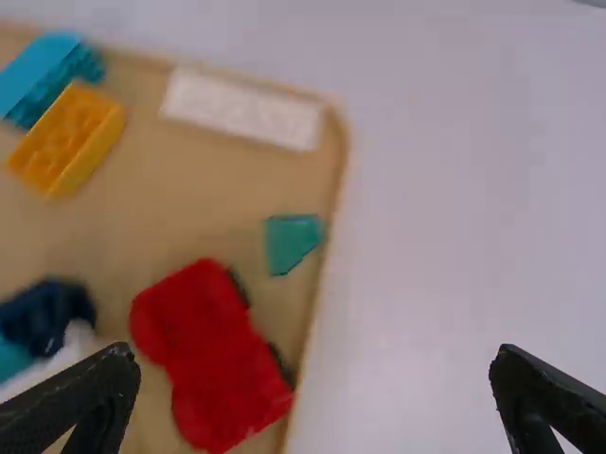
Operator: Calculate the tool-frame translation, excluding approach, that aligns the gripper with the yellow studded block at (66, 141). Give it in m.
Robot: You'd move 0.140 m left and 0.026 m up.
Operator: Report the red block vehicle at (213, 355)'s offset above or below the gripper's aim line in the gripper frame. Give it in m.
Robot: It's 0.067 m down.
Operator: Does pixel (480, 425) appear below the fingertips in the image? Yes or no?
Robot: Yes.
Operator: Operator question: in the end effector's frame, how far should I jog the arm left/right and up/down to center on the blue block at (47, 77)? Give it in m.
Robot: It's 0.150 m left and 0.060 m up in the gripper's frame.
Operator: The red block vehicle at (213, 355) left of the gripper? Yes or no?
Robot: yes
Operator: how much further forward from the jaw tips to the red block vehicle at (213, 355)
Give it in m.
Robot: Approximately 0.071 m.
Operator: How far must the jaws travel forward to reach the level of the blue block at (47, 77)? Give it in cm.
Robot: 15.5 cm in the pointing direction.
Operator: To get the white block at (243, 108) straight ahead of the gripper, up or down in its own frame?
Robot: Go up.
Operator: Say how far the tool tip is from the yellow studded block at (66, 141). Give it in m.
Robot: Roughly 0.200 m.
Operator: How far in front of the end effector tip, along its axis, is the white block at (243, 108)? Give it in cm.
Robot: The white block at (243, 108): 16.6 cm.
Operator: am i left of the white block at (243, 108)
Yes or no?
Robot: no
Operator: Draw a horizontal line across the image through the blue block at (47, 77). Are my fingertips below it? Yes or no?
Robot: Yes.
